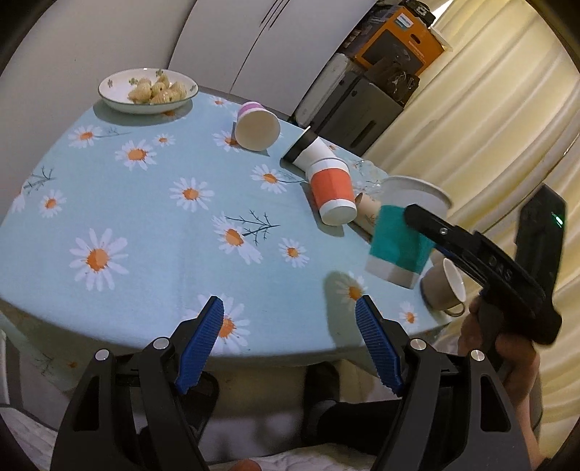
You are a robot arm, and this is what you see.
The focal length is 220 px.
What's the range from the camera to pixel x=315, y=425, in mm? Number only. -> 445
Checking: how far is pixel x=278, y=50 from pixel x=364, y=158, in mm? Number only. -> 943
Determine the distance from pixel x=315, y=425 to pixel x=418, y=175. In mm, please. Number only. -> 1213
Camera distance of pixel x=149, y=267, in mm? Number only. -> 177
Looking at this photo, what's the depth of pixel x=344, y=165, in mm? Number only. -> 342
